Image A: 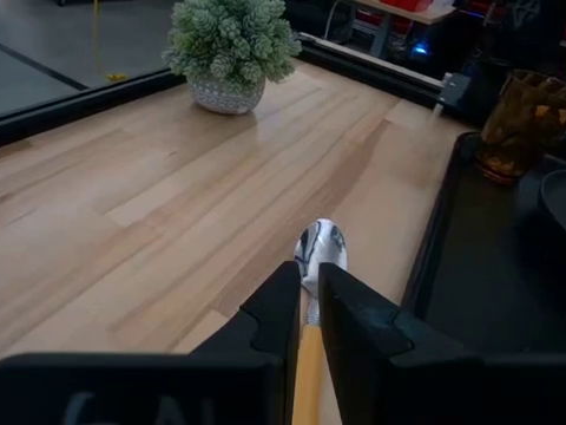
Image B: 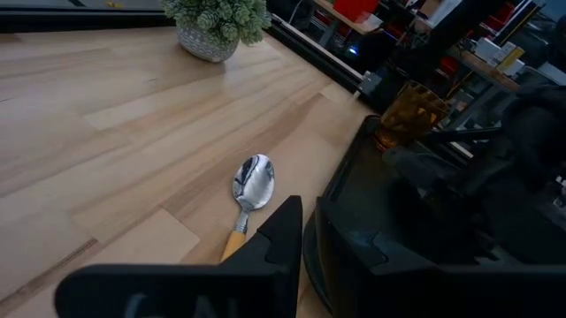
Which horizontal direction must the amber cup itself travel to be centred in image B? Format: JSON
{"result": "left"}

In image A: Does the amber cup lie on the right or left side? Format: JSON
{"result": "right"}

